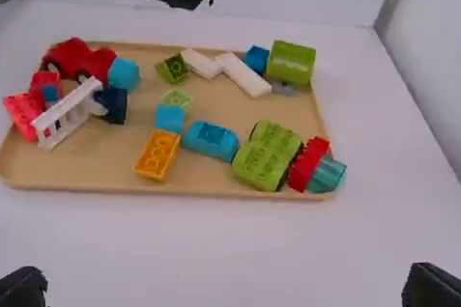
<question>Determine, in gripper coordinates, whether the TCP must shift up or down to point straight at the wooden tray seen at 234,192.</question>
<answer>Down.</answer>
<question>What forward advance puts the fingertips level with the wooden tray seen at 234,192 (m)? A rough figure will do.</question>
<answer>0.28 m.</answer>
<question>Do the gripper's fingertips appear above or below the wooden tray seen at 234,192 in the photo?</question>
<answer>Below.</answer>
